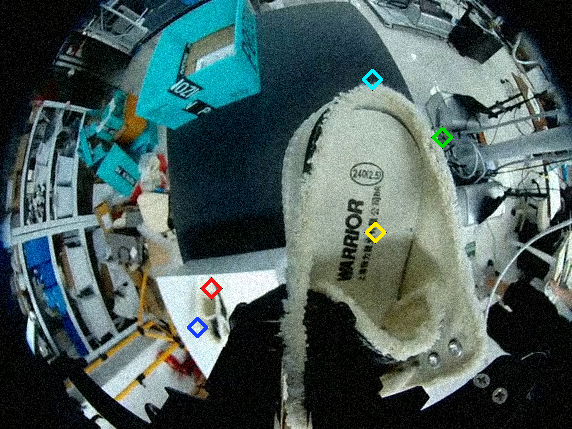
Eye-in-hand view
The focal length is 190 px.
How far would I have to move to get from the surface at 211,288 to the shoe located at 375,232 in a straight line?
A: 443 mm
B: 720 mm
A
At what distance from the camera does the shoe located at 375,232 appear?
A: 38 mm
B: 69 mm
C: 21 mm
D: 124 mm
D
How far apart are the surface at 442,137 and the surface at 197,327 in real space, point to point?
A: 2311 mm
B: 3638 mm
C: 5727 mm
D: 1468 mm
D
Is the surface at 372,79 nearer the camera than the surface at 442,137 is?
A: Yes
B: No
A
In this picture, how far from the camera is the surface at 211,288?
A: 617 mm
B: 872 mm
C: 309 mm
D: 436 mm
D
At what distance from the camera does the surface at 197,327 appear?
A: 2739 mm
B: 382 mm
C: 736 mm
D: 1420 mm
B
